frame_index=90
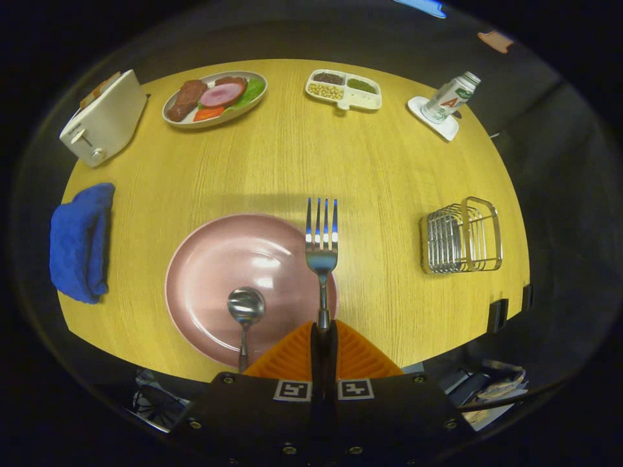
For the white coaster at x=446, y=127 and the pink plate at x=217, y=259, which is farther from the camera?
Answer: the white coaster
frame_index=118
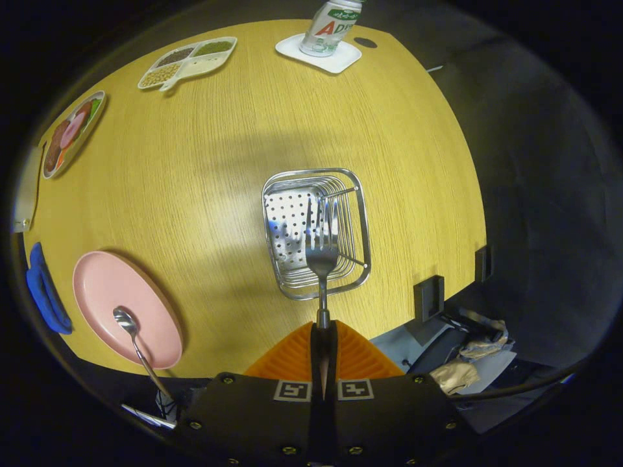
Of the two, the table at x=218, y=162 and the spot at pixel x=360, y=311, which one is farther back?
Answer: the spot at pixel x=360, y=311
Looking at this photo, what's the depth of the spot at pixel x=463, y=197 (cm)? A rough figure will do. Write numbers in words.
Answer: thirty centimetres
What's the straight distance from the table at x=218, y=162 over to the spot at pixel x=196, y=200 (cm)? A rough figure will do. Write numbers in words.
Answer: six centimetres
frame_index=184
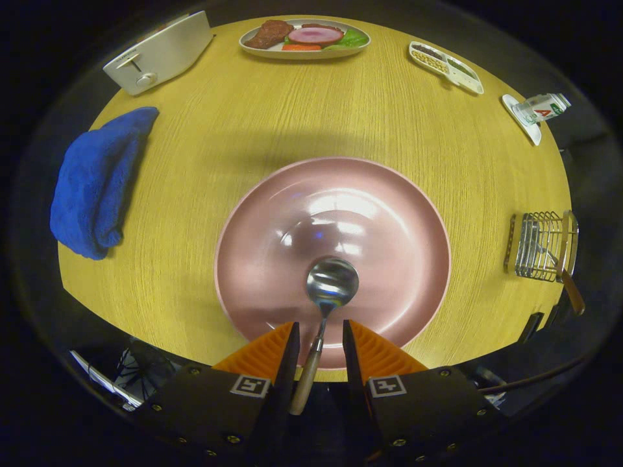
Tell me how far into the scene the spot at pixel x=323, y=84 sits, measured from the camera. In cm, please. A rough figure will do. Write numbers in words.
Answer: nineteen centimetres
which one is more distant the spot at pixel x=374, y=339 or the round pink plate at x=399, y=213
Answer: the round pink plate at x=399, y=213
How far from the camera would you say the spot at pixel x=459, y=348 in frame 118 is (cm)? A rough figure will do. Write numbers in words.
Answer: sixty-nine centimetres
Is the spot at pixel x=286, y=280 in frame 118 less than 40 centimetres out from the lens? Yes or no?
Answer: yes
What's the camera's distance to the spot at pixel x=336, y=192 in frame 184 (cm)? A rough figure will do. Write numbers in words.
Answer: eighteen centimetres
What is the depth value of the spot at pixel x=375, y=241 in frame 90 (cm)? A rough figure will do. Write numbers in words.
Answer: twenty-seven centimetres
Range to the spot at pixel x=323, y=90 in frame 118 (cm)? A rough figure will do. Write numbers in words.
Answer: twenty-four centimetres
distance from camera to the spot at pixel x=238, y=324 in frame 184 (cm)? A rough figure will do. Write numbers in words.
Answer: sixteen centimetres
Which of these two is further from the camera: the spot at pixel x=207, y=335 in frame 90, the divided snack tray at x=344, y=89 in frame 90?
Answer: the divided snack tray at x=344, y=89 in frame 90
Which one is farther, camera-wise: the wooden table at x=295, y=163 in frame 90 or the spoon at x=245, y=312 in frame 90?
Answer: the wooden table
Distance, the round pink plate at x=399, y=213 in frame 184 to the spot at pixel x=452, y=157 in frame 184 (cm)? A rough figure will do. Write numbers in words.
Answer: thirteen centimetres
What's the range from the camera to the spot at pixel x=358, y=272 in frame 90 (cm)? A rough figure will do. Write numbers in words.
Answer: twenty-six centimetres
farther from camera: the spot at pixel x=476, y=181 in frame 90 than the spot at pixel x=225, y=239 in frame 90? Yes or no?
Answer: yes
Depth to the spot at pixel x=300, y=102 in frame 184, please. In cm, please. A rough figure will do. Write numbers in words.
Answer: nineteen centimetres
